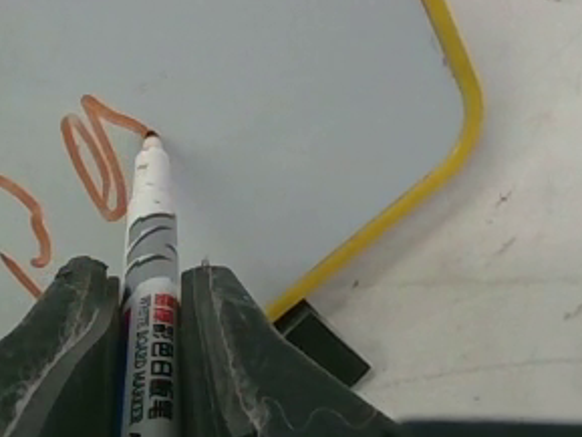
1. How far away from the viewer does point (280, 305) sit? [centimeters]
Maybe 23.4 centimeters.
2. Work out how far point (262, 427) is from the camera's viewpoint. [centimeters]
It's roughly 7.9 centimeters from the lens.
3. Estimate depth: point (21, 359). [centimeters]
Point (21, 359) sits about 9.4 centimeters away.
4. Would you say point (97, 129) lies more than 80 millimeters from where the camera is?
Yep.
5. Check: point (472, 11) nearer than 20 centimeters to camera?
Nope.
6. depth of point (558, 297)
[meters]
Looks like 0.254 meters.
